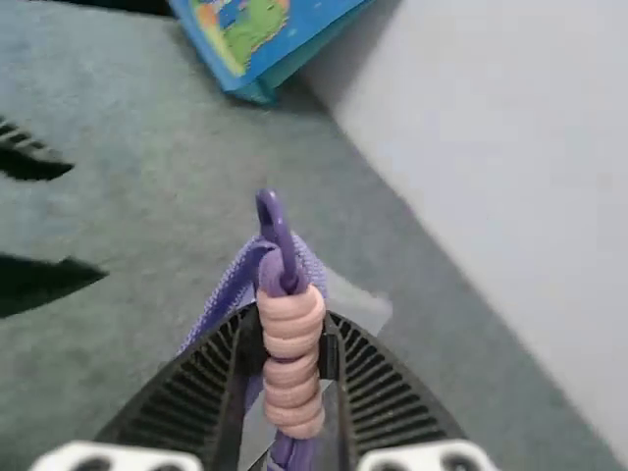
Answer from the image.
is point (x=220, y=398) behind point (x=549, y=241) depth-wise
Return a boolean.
False
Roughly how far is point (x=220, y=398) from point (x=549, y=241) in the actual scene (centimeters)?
43.4
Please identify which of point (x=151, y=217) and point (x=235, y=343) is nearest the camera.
point (x=235, y=343)
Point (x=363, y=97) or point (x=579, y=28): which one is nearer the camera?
point (x=579, y=28)
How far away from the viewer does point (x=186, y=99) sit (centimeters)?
47.5
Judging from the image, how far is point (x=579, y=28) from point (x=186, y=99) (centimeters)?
38.2
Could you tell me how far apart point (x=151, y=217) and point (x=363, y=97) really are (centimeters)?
33.2
